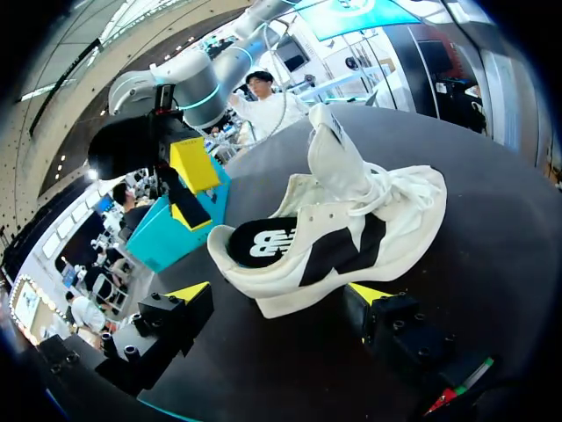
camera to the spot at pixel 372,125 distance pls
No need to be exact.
0.44m
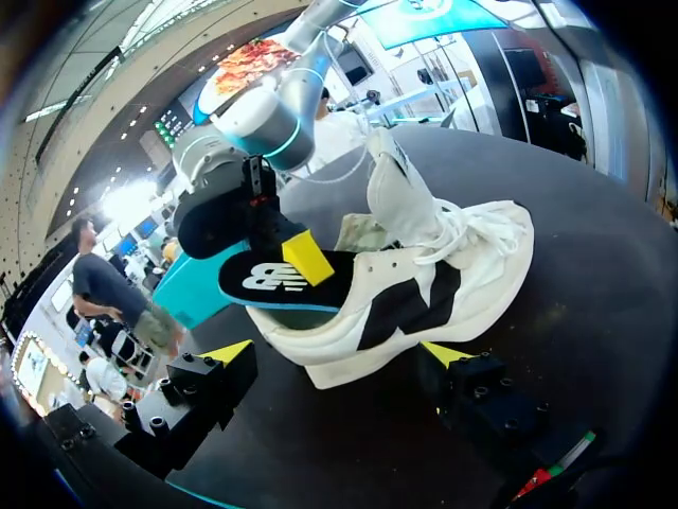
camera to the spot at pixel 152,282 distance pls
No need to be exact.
3.51m
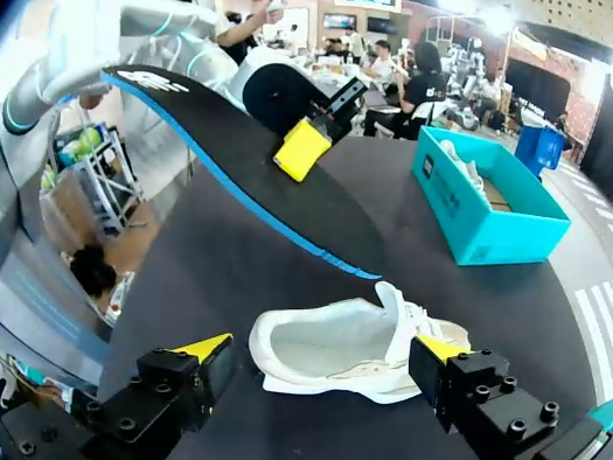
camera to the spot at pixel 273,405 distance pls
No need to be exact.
0.26m
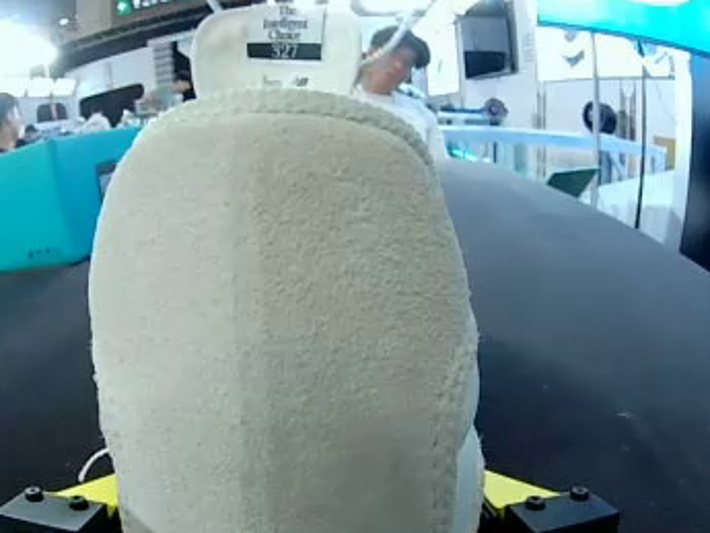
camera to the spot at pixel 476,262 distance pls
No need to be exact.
0.35m
